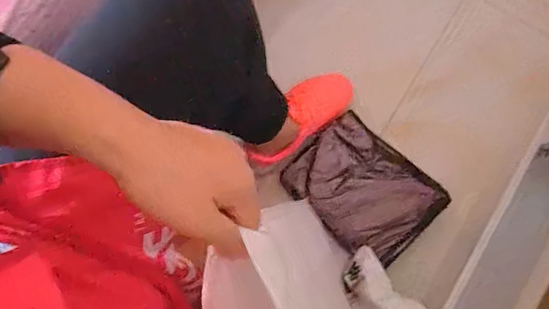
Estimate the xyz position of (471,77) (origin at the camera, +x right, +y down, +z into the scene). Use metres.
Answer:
(0.356, -0.139, 0.805)

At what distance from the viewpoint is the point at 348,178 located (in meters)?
0.769

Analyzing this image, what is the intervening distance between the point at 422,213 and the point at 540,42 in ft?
1.242

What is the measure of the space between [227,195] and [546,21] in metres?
0.770

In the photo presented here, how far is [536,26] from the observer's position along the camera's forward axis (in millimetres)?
805

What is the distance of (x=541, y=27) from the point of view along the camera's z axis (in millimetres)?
801

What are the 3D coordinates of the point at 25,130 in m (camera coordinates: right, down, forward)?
(-0.147, -0.014, 0.262)

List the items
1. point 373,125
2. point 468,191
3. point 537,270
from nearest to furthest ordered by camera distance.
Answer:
point 537,270, point 468,191, point 373,125

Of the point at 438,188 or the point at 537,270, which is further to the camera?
the point at 438,188

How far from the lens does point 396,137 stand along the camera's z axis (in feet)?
2.660

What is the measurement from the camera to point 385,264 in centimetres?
74.5

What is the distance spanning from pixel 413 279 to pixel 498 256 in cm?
13.1

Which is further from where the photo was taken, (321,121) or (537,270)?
(321,121)

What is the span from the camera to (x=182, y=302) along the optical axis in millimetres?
437

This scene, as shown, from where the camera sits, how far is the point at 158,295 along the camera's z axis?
0.414 metres

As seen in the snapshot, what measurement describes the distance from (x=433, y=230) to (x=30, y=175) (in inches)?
23.71

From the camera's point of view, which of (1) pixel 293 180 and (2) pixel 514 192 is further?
(1) pixel 293 180

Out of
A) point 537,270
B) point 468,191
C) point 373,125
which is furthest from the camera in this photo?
point 373,125

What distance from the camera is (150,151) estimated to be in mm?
281

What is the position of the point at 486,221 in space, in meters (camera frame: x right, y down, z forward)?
(0.336, 0.106, 0.706)

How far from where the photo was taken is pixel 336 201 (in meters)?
0.768

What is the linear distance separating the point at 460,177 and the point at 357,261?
0.223 metres

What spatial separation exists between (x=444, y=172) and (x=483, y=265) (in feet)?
0.546
